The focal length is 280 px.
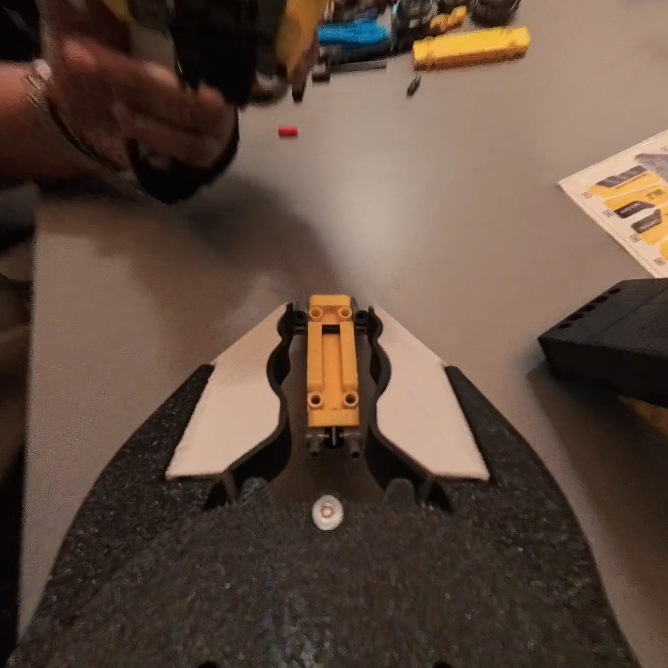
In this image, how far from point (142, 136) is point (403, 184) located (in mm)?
157

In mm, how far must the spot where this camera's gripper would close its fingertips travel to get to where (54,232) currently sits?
242

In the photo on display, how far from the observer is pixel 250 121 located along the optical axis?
240 millimetres

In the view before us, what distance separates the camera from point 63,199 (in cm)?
23.4

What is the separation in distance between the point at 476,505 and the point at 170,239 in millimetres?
236

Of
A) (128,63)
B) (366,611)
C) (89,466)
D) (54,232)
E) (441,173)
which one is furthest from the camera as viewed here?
(54,232)

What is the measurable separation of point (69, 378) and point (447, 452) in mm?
226

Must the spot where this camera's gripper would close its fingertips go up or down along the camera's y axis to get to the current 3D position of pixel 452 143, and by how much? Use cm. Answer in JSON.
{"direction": "up", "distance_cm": 12.6}

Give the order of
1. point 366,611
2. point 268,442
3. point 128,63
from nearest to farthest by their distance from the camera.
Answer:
point 366,611 → point 268,442 → point 128,63

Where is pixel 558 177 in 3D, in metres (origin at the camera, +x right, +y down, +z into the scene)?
(0.150, -0.104, 0.187)

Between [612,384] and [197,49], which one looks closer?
[197,49]

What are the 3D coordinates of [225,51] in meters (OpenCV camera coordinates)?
(-0.032, -0.083, 0.082)

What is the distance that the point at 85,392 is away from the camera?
0.574ft

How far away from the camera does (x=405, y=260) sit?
181 millimetres

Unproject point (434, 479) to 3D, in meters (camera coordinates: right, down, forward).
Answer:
(0.022, 0.032, 0.062)

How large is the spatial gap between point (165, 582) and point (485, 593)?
49mm

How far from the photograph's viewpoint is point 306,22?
0.092 m

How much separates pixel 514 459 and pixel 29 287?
13.59 inches

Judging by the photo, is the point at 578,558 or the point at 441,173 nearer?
the point at 578,558

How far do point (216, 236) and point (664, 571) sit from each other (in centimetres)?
29.6

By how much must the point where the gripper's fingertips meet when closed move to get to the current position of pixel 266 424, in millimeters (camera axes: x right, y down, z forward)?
(-18, 38, -79)

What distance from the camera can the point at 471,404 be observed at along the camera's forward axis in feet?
0.260

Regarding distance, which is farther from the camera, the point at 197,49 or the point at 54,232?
the point at 54,232

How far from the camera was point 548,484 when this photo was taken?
6.1 centimetres

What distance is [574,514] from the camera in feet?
0.423

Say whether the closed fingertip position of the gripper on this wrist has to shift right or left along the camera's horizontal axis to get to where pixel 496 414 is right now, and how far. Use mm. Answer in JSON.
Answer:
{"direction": "right", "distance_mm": 44}

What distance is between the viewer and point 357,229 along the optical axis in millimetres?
192
